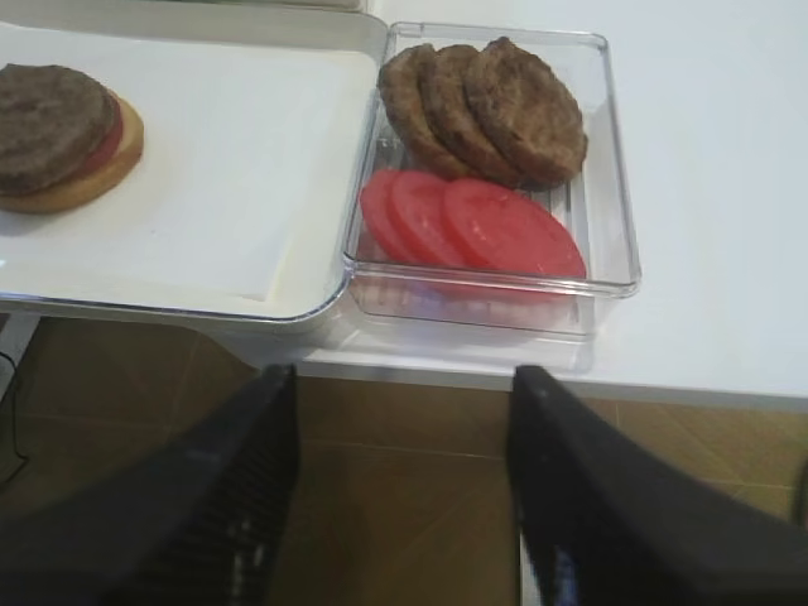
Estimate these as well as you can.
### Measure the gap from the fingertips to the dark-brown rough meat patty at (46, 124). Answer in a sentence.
Distance from the claw tips to the dark-brown rough meat patty at (46, 124) is estimated at 308 mm.

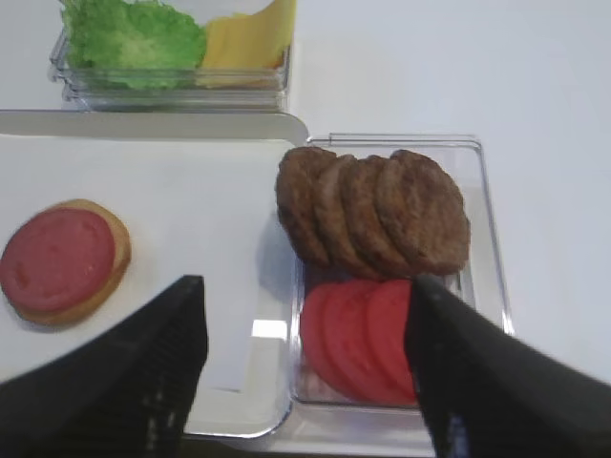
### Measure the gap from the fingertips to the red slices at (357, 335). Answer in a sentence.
Distance from the claw tips to the red slices at (357, 335) is estimated at 177 mm.

